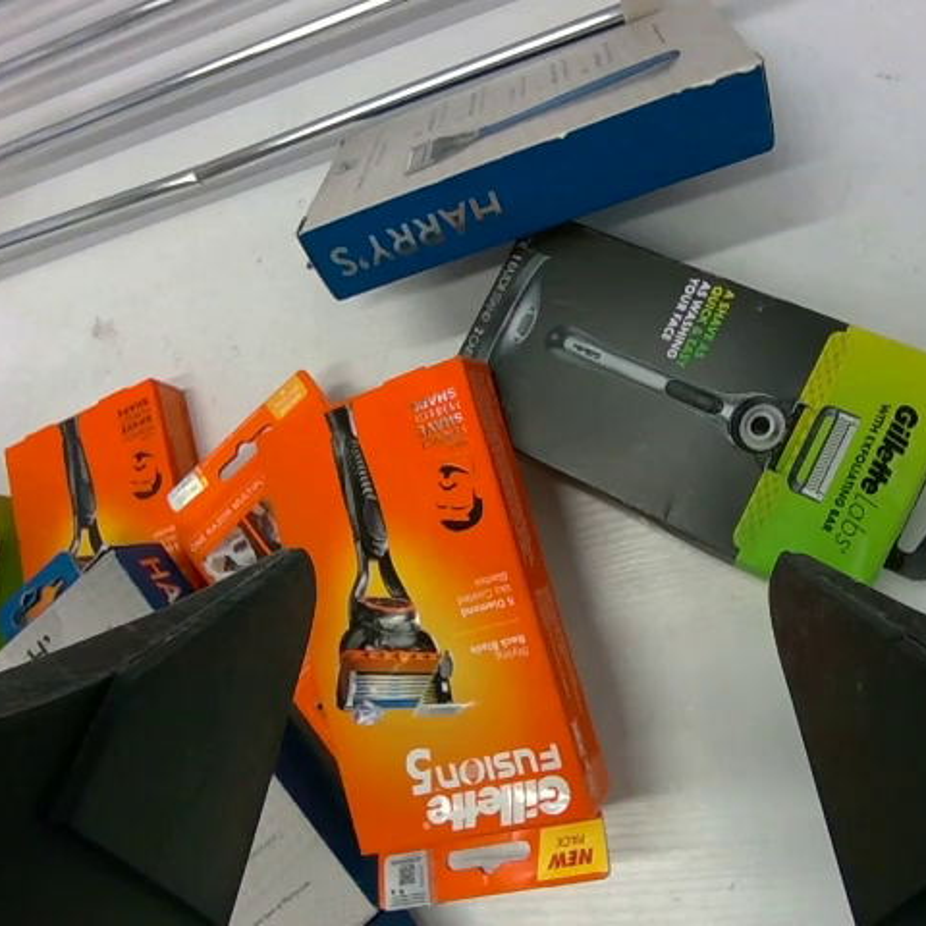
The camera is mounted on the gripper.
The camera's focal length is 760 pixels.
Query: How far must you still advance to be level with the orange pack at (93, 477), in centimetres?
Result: 16.4
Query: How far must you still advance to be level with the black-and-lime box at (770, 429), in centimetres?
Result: 10.7
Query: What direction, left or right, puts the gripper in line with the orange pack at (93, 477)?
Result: left
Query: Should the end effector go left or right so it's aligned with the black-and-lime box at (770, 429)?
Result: right
